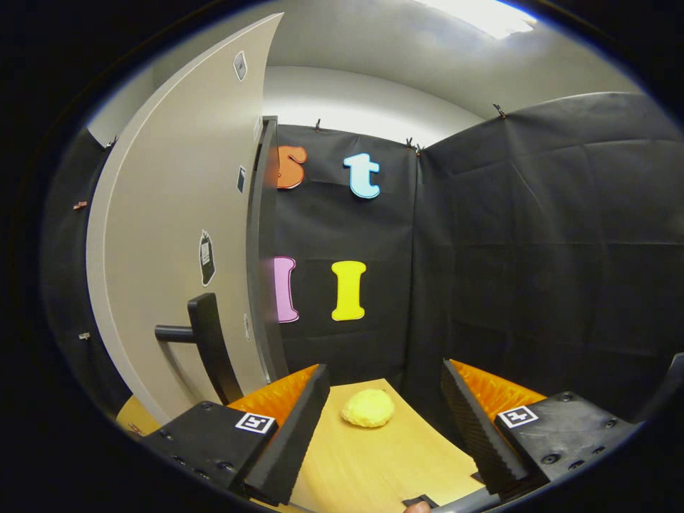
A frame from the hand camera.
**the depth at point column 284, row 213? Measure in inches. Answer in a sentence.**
Point column 284, row 213 sits 35.9in from the camera.

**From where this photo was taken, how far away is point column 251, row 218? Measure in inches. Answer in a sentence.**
The z-distance from the camera to point column 251, row 218 is 14.6in.

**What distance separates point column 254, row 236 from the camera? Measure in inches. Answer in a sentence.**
From the lens, point column 254, row 236 is about 14.5in away.

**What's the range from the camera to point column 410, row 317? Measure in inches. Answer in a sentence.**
The estimated depth of point column 410, row 317 from the camera is 41.7in.

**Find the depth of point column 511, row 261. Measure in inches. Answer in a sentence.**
The depth at point column 511, row 261 is 22.1in.

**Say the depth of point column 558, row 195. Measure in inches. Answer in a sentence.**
From the lens, point column 558, row 195 is about 15.7in away.

